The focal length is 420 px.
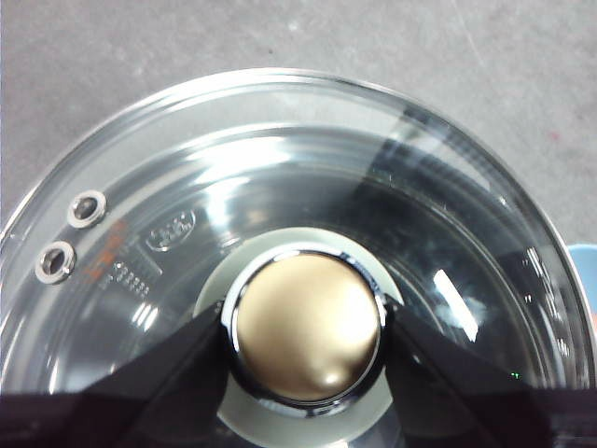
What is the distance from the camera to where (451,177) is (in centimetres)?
16.5

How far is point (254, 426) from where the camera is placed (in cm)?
11.3

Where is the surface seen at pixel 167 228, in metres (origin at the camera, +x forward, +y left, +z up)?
(0.160, 0.052, -0.001)

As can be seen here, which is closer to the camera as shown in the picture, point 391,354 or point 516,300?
point 391,354

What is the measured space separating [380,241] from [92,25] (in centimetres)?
39.3

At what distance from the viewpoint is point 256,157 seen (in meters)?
0.167

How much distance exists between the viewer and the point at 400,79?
39.8 cm

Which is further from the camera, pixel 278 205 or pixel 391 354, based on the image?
pixel 278 205

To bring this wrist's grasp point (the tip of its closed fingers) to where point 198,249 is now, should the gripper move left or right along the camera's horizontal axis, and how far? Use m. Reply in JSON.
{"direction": "left", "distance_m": 0.041}

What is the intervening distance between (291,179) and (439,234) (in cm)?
6.1

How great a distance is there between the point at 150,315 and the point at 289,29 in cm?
34.8

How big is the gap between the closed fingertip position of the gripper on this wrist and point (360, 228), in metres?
0.047

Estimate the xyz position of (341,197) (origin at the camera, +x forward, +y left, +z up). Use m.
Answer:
(0.167, -0.014, 0.011)

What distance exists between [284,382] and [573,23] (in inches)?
19.71

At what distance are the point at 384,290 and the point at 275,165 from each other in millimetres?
68

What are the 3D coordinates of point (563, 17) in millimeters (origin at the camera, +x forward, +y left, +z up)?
(438, -268, 215)

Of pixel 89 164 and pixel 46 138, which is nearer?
pixel 89 164

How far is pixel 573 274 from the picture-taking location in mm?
154

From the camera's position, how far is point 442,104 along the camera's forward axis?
1.273ft

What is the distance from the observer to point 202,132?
0.167 m

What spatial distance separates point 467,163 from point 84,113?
0.334 m

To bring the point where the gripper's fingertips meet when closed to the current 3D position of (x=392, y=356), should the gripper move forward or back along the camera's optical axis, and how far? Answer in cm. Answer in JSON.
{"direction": "back", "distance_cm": 2.3}

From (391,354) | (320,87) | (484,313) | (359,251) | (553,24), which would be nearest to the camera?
(391,354)

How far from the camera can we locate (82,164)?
0.161 meters

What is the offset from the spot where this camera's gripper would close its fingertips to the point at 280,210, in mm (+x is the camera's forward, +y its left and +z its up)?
(33, 10, 32)

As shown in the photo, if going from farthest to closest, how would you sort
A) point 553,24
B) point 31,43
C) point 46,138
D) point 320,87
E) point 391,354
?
point 553,24 → point 31,43 → point 46,138 → point 320,87 → point 391,354

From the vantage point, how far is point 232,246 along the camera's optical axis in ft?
0.528
